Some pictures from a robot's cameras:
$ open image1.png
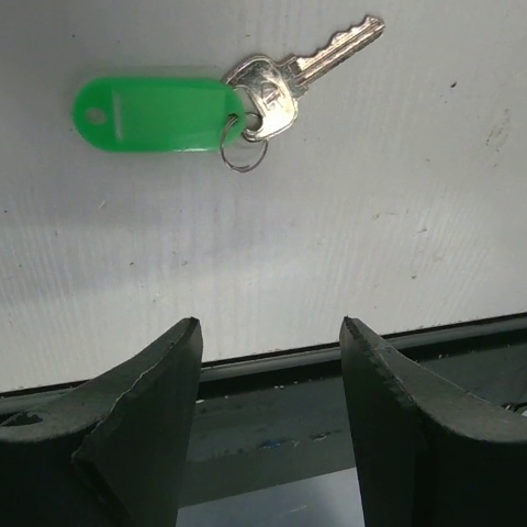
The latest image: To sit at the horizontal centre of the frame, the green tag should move right.
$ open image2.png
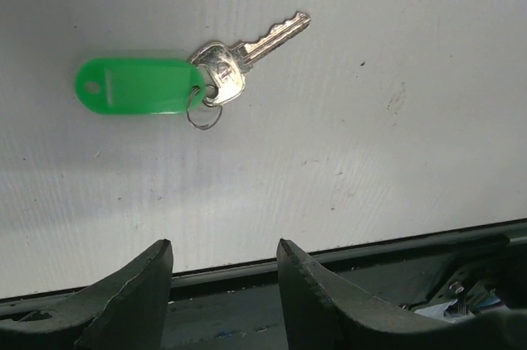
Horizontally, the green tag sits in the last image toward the left.
